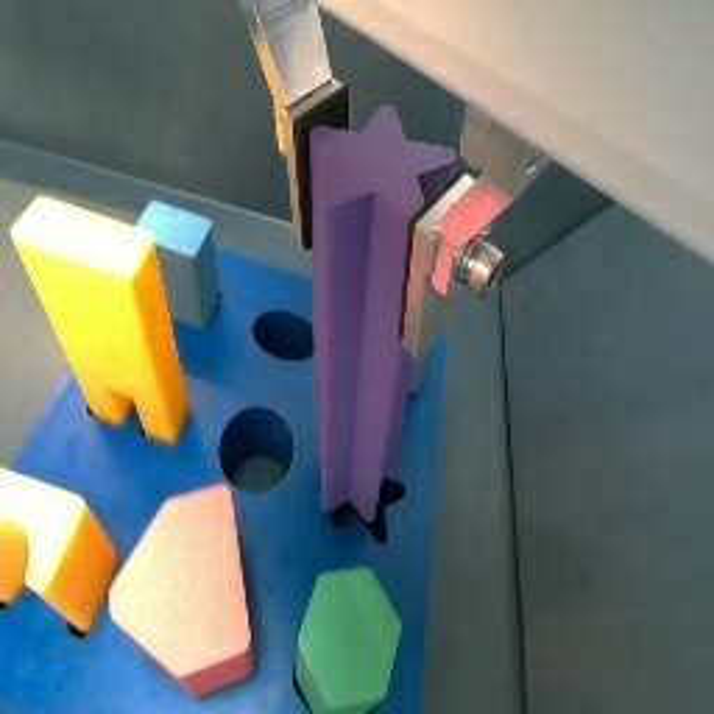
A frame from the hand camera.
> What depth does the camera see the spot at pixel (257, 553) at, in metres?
Roughly 0.228 metres
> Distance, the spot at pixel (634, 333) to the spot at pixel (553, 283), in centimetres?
Roughly 8.1 centimetres
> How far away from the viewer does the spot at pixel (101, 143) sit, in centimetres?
Roughly 41.0 centimetres
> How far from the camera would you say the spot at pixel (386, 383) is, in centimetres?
Roughly 16.0 centimetres
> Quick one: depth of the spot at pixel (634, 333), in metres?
Roughly 0.299 metres
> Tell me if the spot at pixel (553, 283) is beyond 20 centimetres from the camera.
Yes
